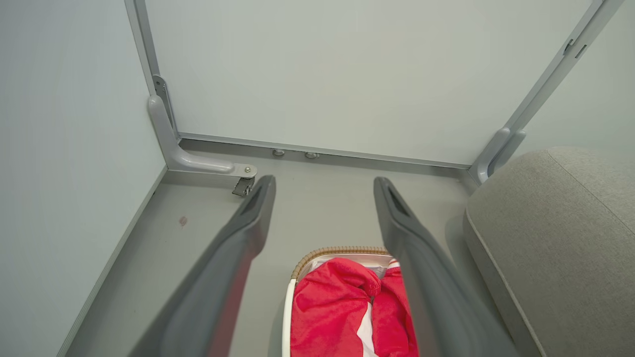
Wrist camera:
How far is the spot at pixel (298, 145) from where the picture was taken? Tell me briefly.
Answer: The spot at pixel (298, 145) lies at roughly 0.720 metres from the camera.
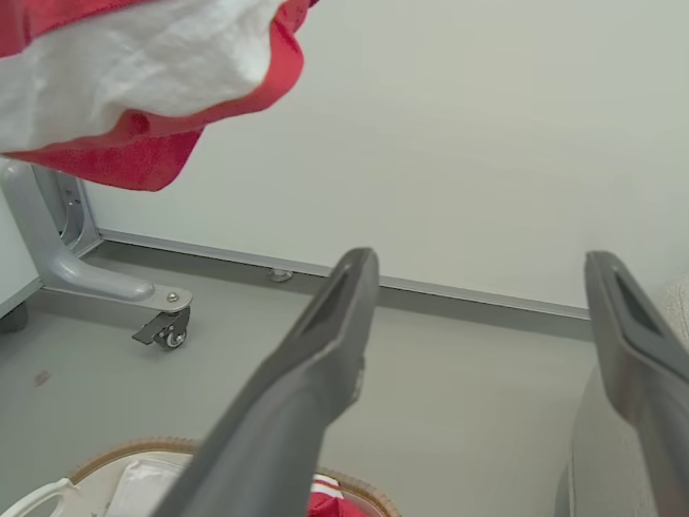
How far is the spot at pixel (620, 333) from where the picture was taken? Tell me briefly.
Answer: The spot at pixel (620, 333) lies at roughly 0.077 metres from the camera.
